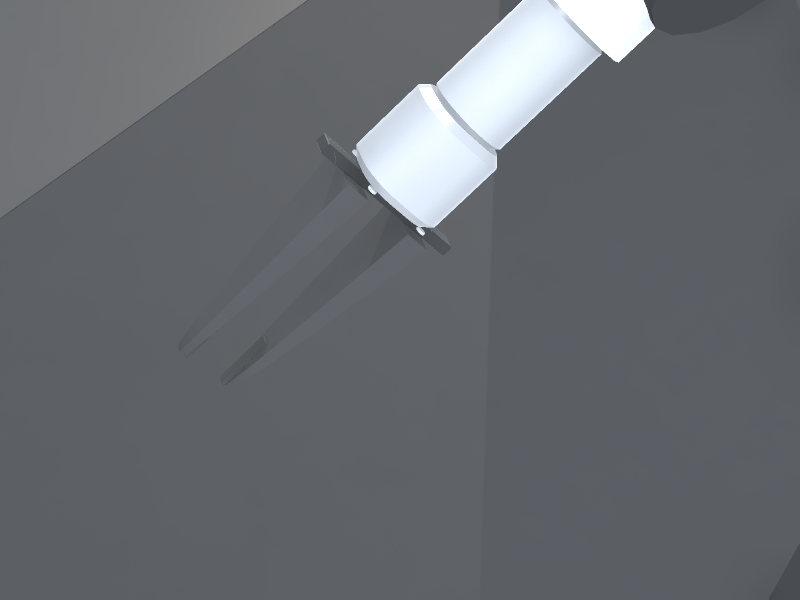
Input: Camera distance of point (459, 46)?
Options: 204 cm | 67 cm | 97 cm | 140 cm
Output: 140 cm
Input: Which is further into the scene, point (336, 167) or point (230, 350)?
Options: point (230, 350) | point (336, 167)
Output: point (230, 350)
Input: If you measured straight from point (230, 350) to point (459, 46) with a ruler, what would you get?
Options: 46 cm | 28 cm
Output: 28 cm
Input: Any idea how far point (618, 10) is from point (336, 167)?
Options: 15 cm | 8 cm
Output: 15 cm
